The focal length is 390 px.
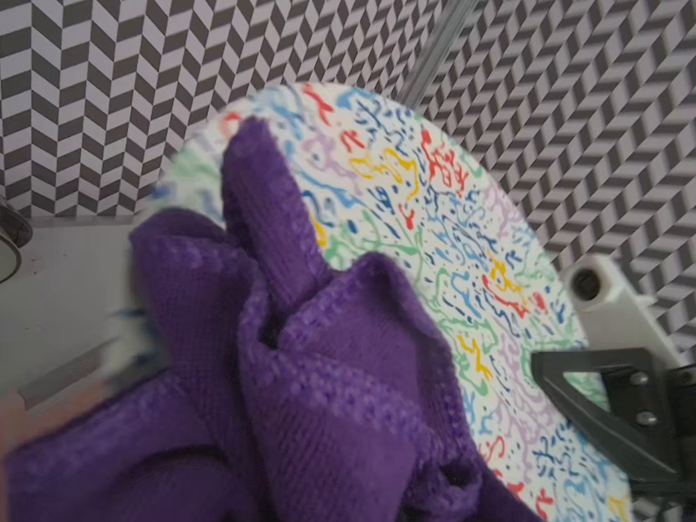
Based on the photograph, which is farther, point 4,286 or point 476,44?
point 476,44

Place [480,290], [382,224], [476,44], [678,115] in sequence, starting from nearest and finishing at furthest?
[382,224] → [480,290] → [678,115] → [476,44]

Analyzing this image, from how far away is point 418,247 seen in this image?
0.573ft

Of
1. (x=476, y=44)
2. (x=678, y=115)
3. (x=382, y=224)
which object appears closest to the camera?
(x=382, y=224)

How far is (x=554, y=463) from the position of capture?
0.629 feet

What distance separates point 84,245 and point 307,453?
53.6 centimetres

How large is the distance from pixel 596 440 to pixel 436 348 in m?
0.162

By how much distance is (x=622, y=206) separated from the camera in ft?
1.974

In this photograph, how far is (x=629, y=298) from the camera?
25.6cm

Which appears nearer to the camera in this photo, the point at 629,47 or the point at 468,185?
the point at 468,185

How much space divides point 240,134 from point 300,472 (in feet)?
0.191

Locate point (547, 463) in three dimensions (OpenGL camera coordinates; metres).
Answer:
(0.089, -0.086, -0.188)

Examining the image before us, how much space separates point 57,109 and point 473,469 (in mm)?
500

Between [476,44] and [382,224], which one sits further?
[476,44]

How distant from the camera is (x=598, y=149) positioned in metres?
0.605

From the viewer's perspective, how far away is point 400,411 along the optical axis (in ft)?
0.237

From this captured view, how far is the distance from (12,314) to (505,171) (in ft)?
2.369

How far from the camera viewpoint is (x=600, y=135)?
23.59 inches

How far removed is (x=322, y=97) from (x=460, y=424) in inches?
4.91

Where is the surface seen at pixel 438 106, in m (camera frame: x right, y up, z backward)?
(0.165, 0.266, -0.741)

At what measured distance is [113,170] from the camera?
48.5 cm

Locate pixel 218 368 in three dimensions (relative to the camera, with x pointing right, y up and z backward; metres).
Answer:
(-0.026, -0.020, -0.074)

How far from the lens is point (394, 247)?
164 millimetres
